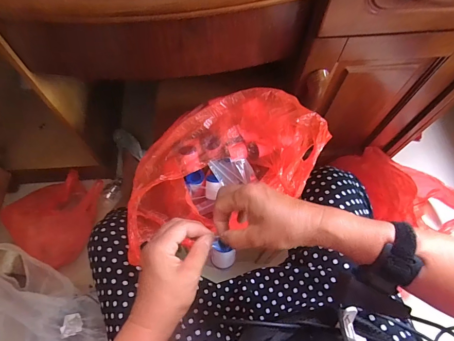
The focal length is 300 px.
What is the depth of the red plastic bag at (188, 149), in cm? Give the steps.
Opposite edges: (126, 207), (327, 122)
True size ≈ 35.1 cm
Size in pixels = √((327 − 126)² + (207 − 122)²) = 218 px
Depth = focal length × true size / size in pixels = 300 × 35.1 / 218 = 48.3 cm
